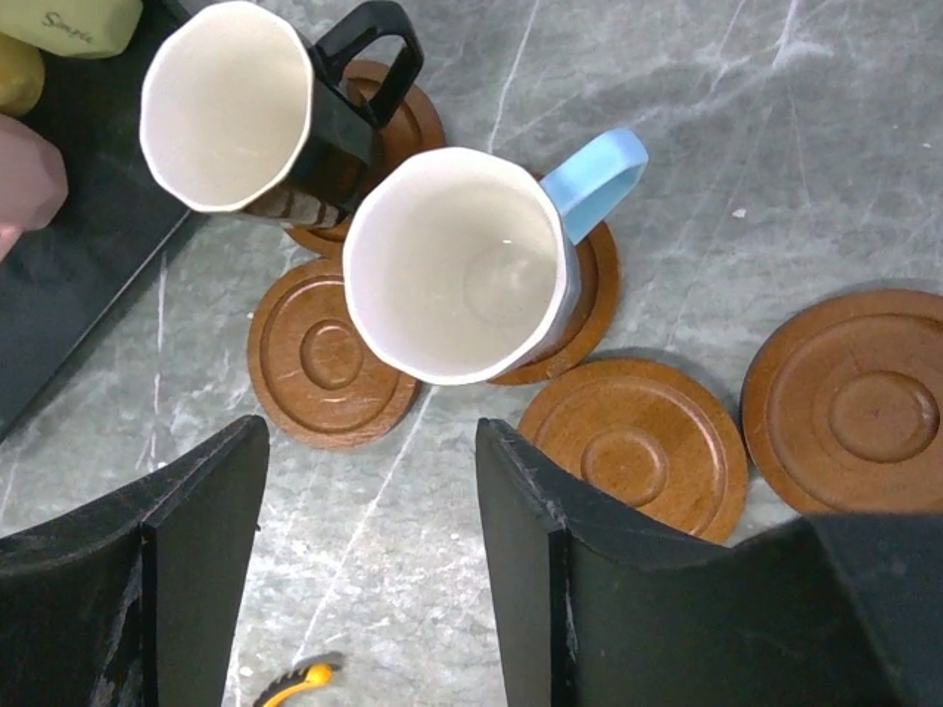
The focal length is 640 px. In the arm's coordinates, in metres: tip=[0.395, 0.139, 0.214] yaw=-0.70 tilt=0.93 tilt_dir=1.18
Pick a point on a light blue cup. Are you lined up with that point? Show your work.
Light blue cup: at (460, 261)
Going straight down, the gripper lands at: (530, 385)
Error right in the picture ≈ -0.026 m
Error up in the picture ≈ 0.060 m
Picture right, in the arm's axes = (cos(yaw), sin(yaw)) = (cos(-0.70), sin(-0.70)) = (0.765, -0.644)
Picture up, in the arm's axes = (-sin(yaw), cos(yaw)) = (0.644, 0.765)
Move = error right · picture right + error up · picture up = -0.026 · (0.765, -0.644) + 0.060 · (0.644, 0.765) = (0.019, 0.063) m
Goal = tip + move = (0.395, 0.139) + (0.019, 0.063) = (0.414, 0.202) m
Length of the move = √(0.019² + 0.063²) = 0.066 m
Lined up (within 0.02 m)? 0.066 ≥ 0.02, so no
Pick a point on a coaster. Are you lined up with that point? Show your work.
Coaster: at (625, 420)
Going straight down, the gripper lands at: (530, 385)
Error right in the picture ≈ 0.046 m
Error up in the picture ≈ -0.017 m
Picture right, in the arm's axes = (cos(yaw), sin(yaw)) = (cos(-0.70), sin(-0.70)) = (0.765, -0.644)
Picture up, in the arm's axes = (-sin(yaw), cos(yaw)) = (0.644, 0.765)
Move = error right · picture right + error up · picture up = 0.046 · (0.765, -0.644) + (-0.017) · (0.644, 0.765) = (0.024, -0.043) m
Goal = tip + move = (0.395, 0.139) + (0.024, -0.043) = (0.419, 0.096) m
Length of the move = √(0.024² + (-0.043)²) = 0.049 m
Lined up (within 0.02 m)? 0.049 ≥ 0.02, so no
